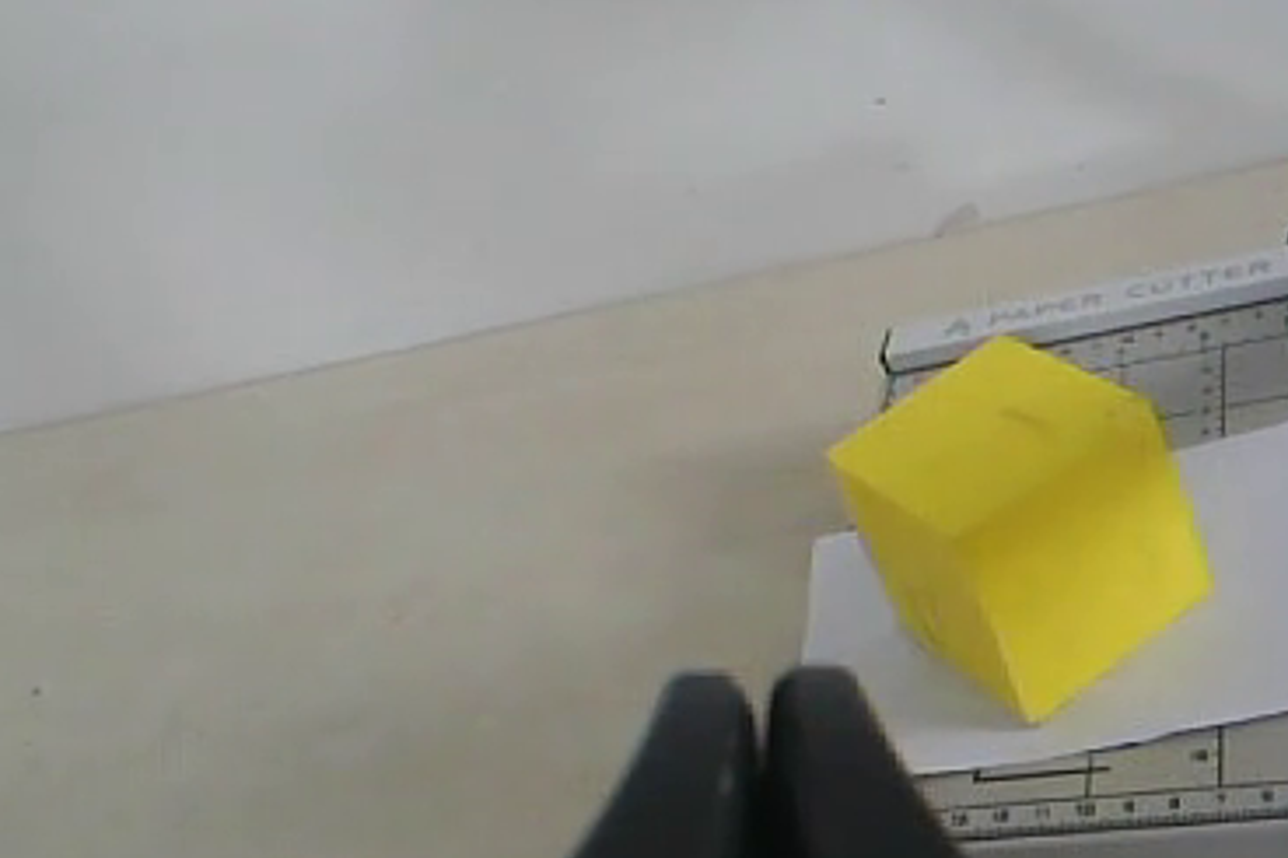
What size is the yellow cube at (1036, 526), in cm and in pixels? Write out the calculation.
Actual span ≈ 8.1 cm
Endpoints: (937, 380), (1122, 652)
Apparent span = √((1122 - 937)² + (652 - 380)²) = 329 px
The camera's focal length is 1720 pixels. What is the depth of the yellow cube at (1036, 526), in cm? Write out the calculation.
Distance = focal length × actual span / apparent span = 1720 × 8.1 / 329 = 42.3 cm
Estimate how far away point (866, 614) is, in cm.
47.2
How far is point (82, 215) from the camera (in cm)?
85.3
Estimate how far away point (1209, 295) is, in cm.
53.5
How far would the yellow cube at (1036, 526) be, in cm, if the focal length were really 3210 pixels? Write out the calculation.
Distance = focal length × actual span / apparent span = 3210 × 8.1 / 329 = 79.0 cm
